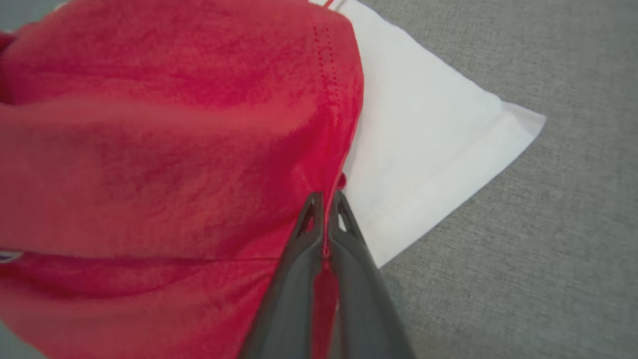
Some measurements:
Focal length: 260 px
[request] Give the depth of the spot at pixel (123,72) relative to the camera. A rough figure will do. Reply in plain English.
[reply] From the lens, the spot at pixel (123,72) is about 12 centimetres away.
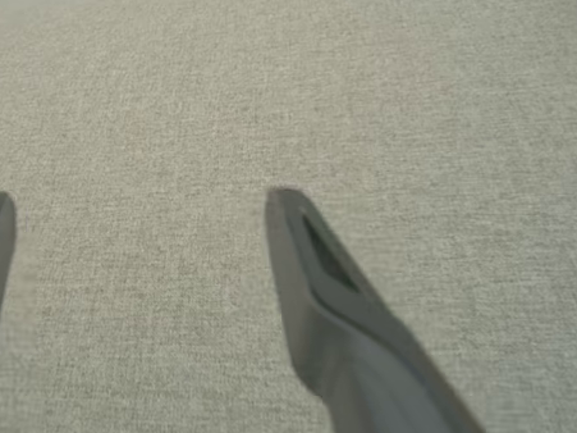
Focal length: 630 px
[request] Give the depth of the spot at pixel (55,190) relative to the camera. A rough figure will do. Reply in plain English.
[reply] From the lens, the spot at pixel (55,190) is about 28 centimetres away.
